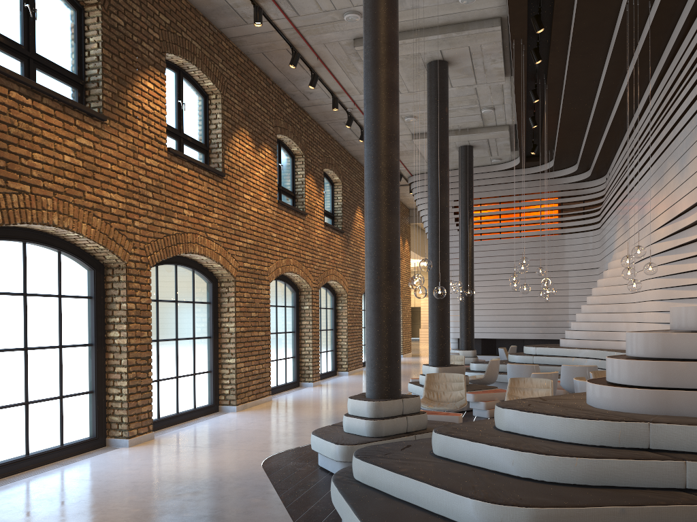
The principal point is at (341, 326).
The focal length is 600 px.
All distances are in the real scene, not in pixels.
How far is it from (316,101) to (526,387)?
26.0 ft

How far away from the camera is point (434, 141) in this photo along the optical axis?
34.1 feet

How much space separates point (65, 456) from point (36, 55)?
4.32 m

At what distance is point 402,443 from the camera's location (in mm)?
4744

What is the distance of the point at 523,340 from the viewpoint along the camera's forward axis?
61.6 ft

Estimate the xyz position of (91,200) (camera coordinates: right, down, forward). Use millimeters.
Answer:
(-2786, -1395, 6689)

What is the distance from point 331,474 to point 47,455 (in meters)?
3.10

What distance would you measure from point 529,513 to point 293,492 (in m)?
2.66

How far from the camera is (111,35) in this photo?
702 cm

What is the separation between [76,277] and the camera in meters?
6.98

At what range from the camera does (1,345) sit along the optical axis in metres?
5.97

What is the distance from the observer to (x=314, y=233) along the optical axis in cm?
1376

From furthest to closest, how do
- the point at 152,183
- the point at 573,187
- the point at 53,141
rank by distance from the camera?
the point at 573,187
the point at 152,183
the point at 53,141

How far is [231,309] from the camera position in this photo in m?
10.0

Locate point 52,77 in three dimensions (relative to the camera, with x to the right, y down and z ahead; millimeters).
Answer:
(-3133, -2702, 6512)

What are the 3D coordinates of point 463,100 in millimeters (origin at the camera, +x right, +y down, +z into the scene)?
(2588, -4765, 12696)

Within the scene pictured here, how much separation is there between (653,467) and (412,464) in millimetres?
1456

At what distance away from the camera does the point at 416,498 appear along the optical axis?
3.70 meters

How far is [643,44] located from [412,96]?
16.1 ft

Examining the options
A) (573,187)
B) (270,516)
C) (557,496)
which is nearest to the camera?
(557,496)

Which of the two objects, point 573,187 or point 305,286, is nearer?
point 305,286

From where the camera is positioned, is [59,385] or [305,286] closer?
[59,385]

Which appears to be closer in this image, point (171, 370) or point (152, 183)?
point (152, 183)
